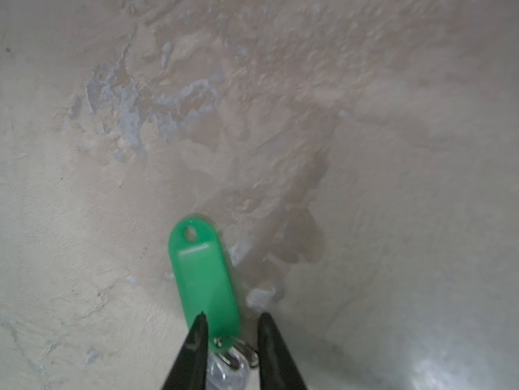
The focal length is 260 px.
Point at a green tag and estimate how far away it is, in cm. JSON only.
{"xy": [196, 256], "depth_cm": 10.0}
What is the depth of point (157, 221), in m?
0.111
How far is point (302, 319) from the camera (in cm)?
9.1
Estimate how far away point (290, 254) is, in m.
0.091
